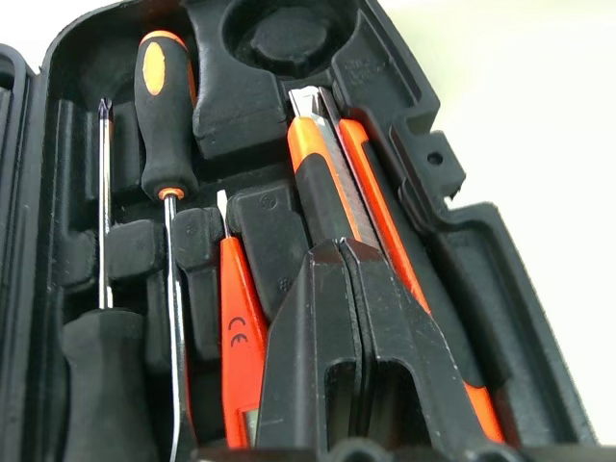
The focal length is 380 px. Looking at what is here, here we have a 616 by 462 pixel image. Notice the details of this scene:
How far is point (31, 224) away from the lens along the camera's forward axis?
5.00 inches

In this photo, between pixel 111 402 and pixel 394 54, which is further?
pixel 394 54

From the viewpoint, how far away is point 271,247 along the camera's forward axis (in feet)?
0.386

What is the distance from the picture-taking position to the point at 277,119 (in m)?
0.142

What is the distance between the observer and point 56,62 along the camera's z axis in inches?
6.40

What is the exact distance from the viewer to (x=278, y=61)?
15.9 centimetres

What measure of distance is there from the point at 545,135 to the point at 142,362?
167 millimetres

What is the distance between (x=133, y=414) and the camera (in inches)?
4.05

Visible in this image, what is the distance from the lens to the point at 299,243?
118 millimetres

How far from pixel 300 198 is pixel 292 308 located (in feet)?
0.205

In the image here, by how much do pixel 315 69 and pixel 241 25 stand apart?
0.044m

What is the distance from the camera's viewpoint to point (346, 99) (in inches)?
5.48

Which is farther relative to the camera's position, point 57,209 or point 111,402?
point 57,209

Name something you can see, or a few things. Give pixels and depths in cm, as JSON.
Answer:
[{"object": "slim orange tester screwdriver", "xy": [239, 317], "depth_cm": 11.0}, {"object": "orange-black utility knife", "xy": [318, 183], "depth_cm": 11.7}]

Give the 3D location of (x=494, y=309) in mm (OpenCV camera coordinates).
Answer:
(50, 20, 101)

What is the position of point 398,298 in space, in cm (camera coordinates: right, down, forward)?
(1.6, 1.2, 6.9)

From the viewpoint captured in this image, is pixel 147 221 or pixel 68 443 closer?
pixel 68 443

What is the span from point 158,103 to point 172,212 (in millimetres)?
47
